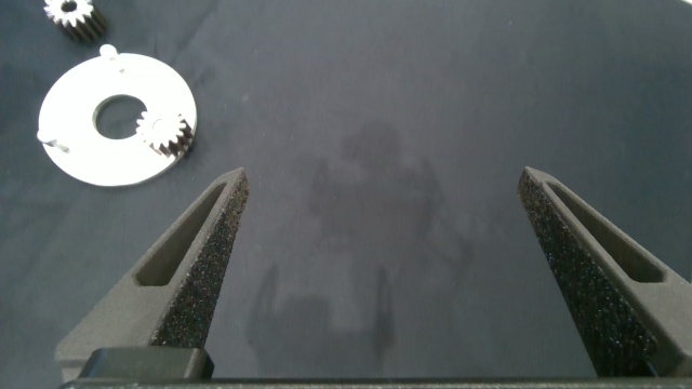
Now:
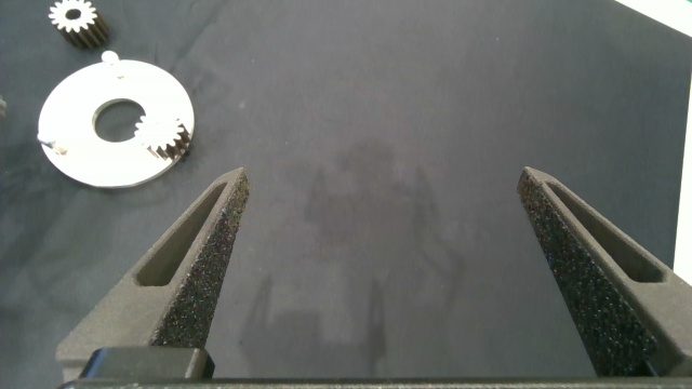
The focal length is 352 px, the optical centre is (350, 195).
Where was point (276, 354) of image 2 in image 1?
[285, 353]
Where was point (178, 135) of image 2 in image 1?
[181, 131]
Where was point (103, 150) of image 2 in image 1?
[105, 148]
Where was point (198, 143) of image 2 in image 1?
[201, 138]
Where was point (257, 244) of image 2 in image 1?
[264, 241]
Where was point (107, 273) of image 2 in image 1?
[113, 273]
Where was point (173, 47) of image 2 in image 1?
[173, 38]
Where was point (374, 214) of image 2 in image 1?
[383, 208]
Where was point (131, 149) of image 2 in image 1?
[133, 146]
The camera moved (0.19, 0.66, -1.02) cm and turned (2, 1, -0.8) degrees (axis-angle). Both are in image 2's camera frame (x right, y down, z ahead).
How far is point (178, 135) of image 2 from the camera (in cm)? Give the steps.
Same point in image 1: (181, 131)
Lens distortion: small
Without the rotation = (181, 131) rotated by (-2, -1, 0.8) degrees = (175, 141)
Parallax in y = 141 - 135 = 6 px, too small to triangulate
Depth by eye ≈ 33.0 cm
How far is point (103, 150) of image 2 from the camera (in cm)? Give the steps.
Same point in image 1: (105, 148)
Lens distortion: small
Without the rotation = (105, 148) rotated by (-2, -1, 0.8) degrees = (97, 156)
Parallax in x = 97 - 103 = -6 px, too small to triangulate
Depth by eye ≈ 33.5 cm
